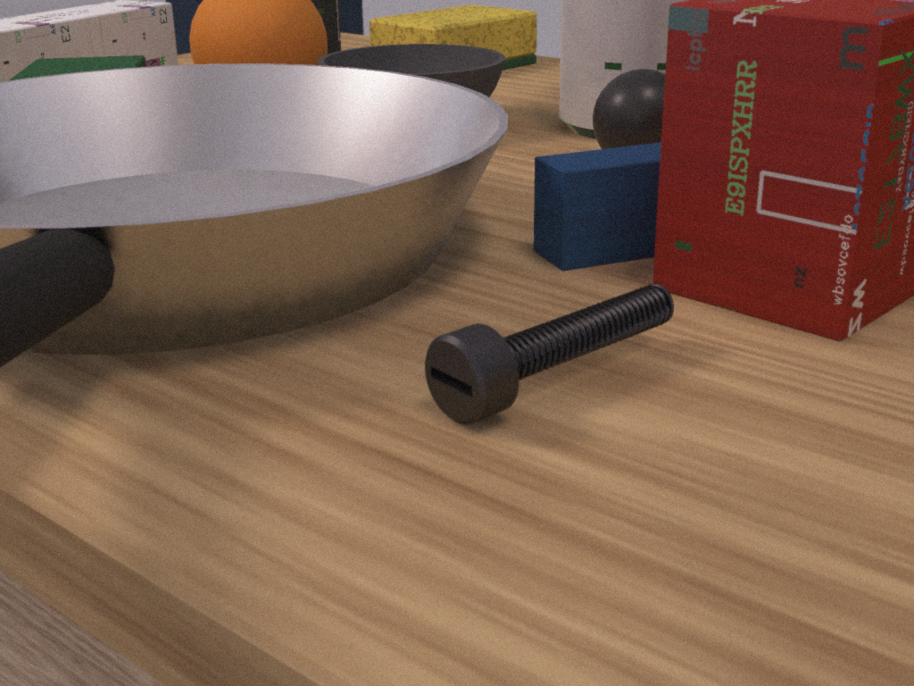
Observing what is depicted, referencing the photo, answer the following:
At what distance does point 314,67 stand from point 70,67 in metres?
0.155

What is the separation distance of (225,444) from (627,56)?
12.86 inches

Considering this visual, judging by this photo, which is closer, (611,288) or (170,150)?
(611,288)

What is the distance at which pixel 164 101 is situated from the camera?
49.0cm

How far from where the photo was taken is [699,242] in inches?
13.43

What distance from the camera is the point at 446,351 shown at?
0.270m

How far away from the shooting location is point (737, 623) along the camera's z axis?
0.666 ft

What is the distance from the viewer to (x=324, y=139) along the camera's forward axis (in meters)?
0.481

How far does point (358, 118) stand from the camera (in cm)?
47.4

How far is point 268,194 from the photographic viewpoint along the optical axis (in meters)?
0.452

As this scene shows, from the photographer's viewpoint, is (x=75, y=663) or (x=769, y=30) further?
(x=75, y=663)

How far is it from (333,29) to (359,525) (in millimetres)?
546

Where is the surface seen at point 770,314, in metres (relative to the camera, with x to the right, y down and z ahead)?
(0.093, -0.008, 0.331)

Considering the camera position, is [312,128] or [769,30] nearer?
[769,30]

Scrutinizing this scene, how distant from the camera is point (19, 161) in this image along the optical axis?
45.8 centimetres

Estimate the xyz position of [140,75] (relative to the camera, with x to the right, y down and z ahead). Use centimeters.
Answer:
(-13.8, -11.7, 48.9)

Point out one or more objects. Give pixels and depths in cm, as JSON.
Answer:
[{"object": "block", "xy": [596, 205], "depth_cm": 37.1}]

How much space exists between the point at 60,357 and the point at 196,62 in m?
0.325
